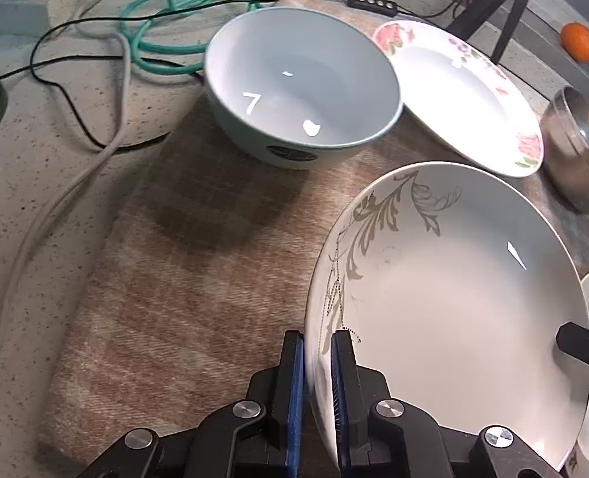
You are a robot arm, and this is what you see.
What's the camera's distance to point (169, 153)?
Approximately 0.194 m.
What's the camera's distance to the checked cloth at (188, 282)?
Approximately 0.173 m.
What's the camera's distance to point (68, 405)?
Approximately 0.134 m.
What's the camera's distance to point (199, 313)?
Approximately 0.169 m.
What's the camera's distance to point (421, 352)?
Approximately 0.153 m.
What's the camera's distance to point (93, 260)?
Approximately 0.191 m.
